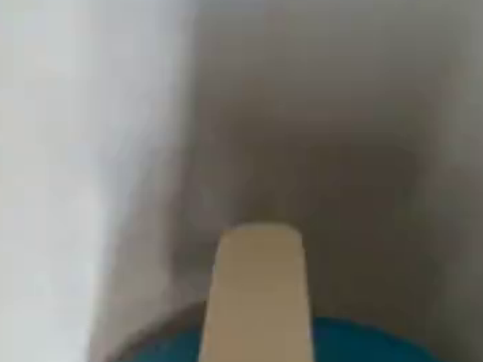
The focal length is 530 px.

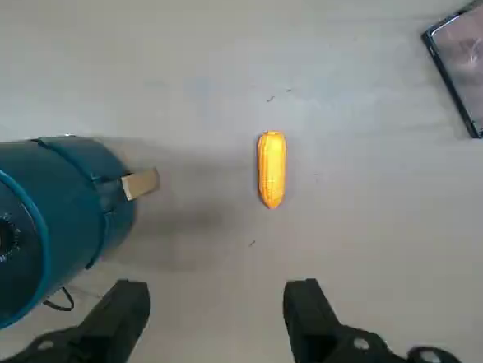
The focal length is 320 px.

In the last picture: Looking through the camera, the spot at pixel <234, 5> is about 53.9 centimeters away.
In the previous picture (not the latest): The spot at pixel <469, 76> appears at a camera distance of 18.6 centimeters.
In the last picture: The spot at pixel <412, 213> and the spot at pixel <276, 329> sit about 34.6 centimeters from each other.
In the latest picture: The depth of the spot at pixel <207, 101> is 56.4 centimeters.
